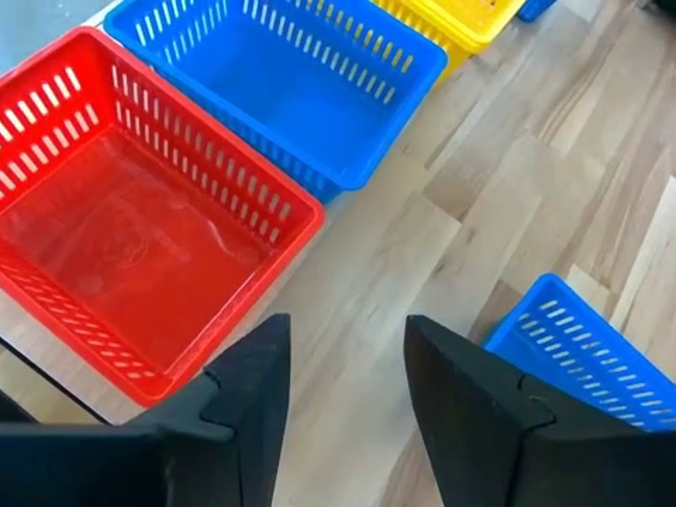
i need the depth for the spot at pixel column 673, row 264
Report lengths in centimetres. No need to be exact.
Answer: The depth is 39 centimetres.
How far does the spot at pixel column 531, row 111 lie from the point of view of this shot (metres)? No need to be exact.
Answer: I'd say 0.41 metres.
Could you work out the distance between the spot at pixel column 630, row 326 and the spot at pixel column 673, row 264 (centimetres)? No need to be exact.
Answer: 8 centimetres
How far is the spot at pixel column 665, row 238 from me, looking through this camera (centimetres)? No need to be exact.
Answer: Somewhere near 40 centimetres.
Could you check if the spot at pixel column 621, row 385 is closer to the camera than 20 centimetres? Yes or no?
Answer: No
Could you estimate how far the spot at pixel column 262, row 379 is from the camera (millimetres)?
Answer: Roughly 71 millimetres from the viewpoint.
